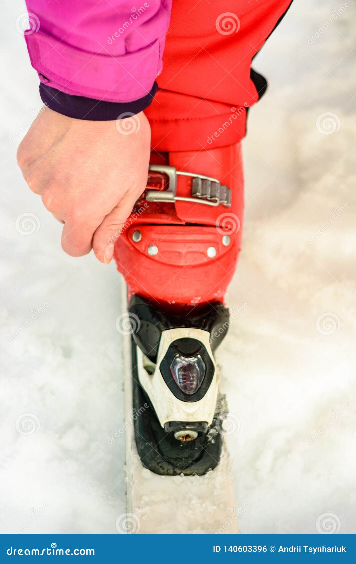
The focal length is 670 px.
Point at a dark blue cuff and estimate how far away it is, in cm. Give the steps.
Location: (91, 105)
Opposite edges: (41, 100), (146, 107)
Size in the image = √((146 − 41)² + (107 − 100)²) = 105 px
Physical size ≈ 8.3 cm
Distance from the camera = focal length × physical size / size in the image = 670 × 8.3 / 105 = 53.0 cm
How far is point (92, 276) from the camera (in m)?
0.89
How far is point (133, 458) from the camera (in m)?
0.73
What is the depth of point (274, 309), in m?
0.92
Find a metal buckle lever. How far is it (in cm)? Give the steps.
Location: (199, 188)
Opposite edges: (146, 191), (230, 195)
Size in the image = √((230 − 146)² + (195 − 191)²) = 84 px
Physical size ≈ 8.3 cm
Distance from the camera = focal length × physical size / size in the image = 670 × 8.3 / 84 = 66.2 cm
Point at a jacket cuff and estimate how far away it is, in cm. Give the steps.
Location: (94, 69)
Opposite edges: (30, 59), (154, 77)
Size in the image = √((154 − 30)² + (77 − 59)²) = 125 px
Physical size ≈ 9.6 cm
Distance from the camera = focal length × physical size / size in the image = 670 × 9.6 / 125 = 51.5 cm
